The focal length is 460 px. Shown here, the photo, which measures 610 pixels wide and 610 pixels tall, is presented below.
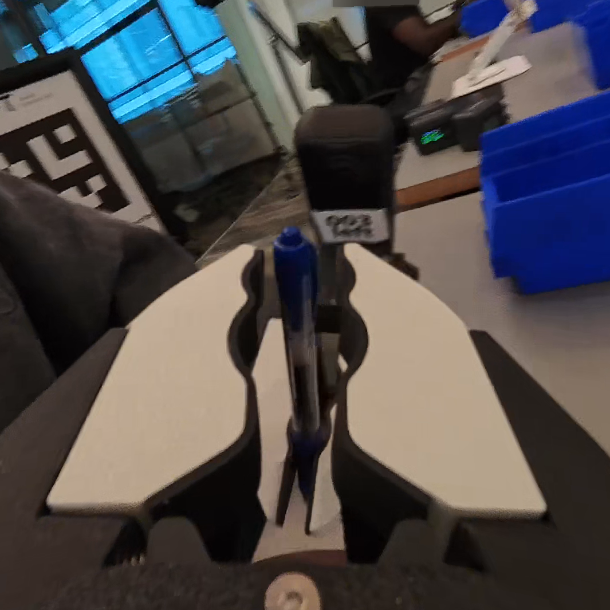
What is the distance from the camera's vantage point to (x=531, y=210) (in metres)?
0.368

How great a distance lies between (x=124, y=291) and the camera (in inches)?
16.93

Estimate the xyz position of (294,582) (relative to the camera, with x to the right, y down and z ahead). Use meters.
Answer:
(-0.001, 0.031, 0.053)

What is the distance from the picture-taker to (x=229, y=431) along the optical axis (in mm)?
74

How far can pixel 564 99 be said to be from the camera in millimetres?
767

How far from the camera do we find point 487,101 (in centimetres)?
70.2

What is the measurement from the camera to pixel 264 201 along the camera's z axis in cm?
403.5

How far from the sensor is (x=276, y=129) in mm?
4808

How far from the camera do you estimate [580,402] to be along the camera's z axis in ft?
1.039

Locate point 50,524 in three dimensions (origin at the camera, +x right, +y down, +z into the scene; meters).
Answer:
(-0.033, 0.028, 0.061)

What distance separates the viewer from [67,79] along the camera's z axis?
0.610 meters

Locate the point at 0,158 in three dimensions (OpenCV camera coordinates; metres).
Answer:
(-0.392, -0.191, 0.579)
